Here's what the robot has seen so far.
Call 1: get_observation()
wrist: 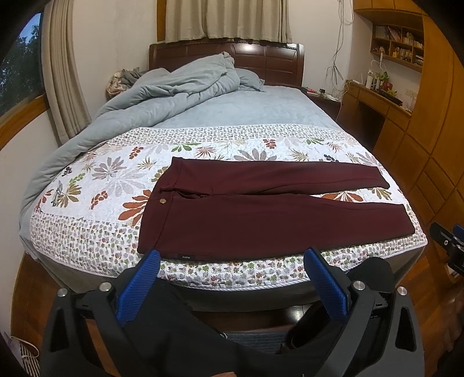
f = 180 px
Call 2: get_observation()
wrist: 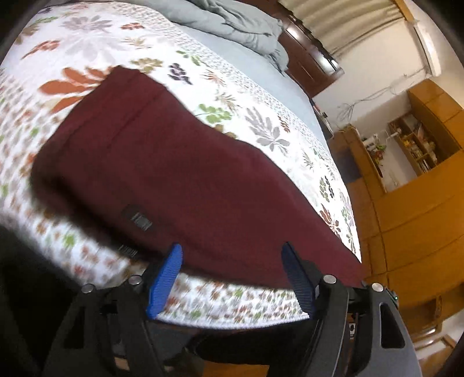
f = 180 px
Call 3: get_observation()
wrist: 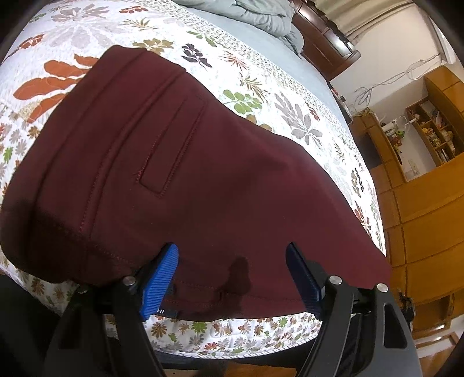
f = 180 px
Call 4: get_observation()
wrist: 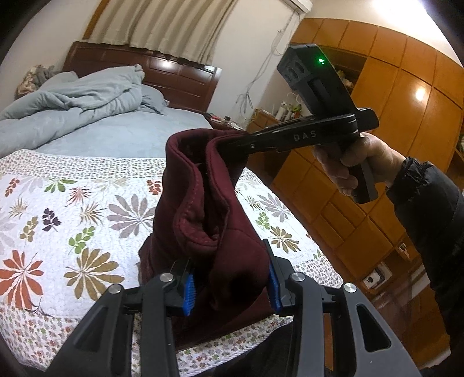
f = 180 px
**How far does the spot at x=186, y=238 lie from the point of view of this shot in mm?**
90 millimetres

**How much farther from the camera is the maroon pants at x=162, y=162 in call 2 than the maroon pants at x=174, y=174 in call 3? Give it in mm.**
64 millimetres

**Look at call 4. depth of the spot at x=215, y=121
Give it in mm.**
1892 millimetres

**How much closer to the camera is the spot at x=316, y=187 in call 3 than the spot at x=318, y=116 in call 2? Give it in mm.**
1480 millimetres

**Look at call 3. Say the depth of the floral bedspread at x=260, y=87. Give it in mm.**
338 millimetres

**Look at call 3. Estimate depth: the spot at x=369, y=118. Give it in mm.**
1609 millimetres

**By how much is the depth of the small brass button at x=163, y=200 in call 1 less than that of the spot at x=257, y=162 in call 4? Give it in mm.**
1954 millimetres

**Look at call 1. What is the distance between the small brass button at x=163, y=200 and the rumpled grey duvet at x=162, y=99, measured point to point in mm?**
906 millimetres

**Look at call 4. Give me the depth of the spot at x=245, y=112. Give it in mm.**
2255 millimetres

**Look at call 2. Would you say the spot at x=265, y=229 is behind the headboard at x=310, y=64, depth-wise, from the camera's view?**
No

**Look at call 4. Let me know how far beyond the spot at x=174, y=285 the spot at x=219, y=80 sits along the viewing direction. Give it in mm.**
1739 millimetres

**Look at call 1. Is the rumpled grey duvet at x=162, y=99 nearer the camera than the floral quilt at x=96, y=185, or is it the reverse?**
The floral quilt

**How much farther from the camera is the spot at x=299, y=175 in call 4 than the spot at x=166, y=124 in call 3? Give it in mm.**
1667 millimetres

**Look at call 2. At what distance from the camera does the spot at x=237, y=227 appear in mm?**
221 millimetres

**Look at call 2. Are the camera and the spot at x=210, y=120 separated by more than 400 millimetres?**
No

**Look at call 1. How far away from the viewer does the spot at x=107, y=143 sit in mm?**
725 millimetres

